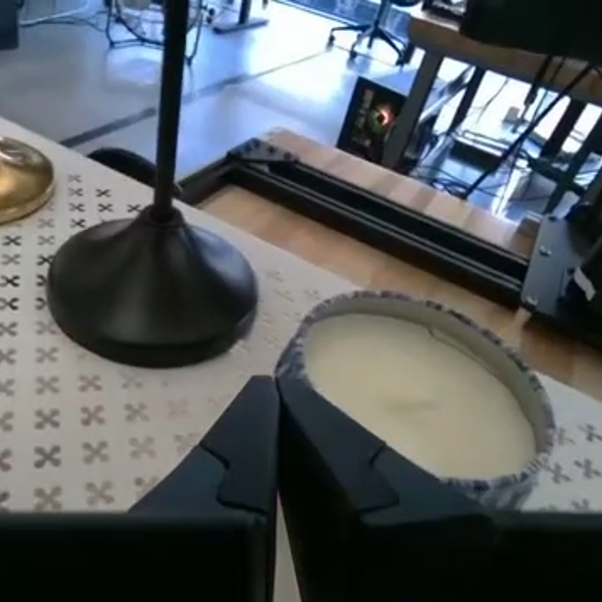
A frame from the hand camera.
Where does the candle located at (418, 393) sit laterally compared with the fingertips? Roughly 3.8 cm to the right for the candle located at (418, 393).
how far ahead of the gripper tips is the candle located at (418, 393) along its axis Roughly 2.6 cm ahead of the tips.
